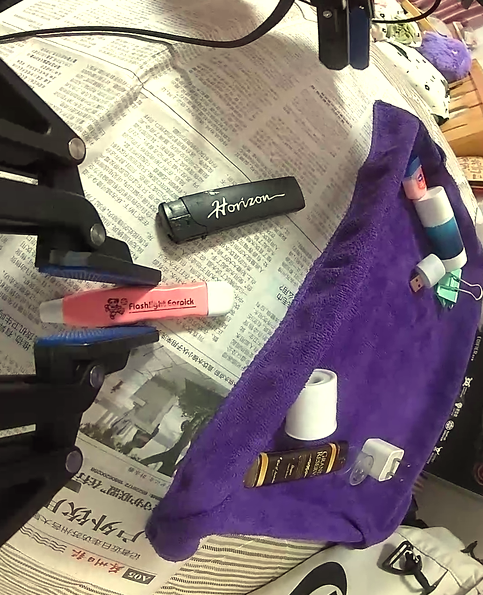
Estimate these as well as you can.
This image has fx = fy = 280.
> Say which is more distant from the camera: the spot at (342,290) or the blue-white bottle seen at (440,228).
the blue-white bottle seen at (440,228)
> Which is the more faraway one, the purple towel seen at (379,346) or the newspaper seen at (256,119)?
the purple towel
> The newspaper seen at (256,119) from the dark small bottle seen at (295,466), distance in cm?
about 21 centimetres
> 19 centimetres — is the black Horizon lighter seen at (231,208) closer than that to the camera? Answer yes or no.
yes
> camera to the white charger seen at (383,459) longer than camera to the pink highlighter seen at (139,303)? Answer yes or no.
yes
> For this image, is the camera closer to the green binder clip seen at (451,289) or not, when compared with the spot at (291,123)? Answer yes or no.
no
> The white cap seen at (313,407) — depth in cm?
about 13 centimetres
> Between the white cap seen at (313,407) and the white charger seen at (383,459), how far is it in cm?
about 11 centimetres
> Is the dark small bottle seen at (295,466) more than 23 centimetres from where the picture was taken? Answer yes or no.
no
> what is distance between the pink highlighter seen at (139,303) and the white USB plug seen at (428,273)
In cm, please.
about 22 centimetres
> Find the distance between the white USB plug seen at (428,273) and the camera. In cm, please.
about 19 centimetres
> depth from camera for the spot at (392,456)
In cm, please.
about 17 centimetres
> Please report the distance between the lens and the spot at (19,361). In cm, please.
about 9 centimetres
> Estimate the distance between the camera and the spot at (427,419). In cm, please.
about 21 centimetres
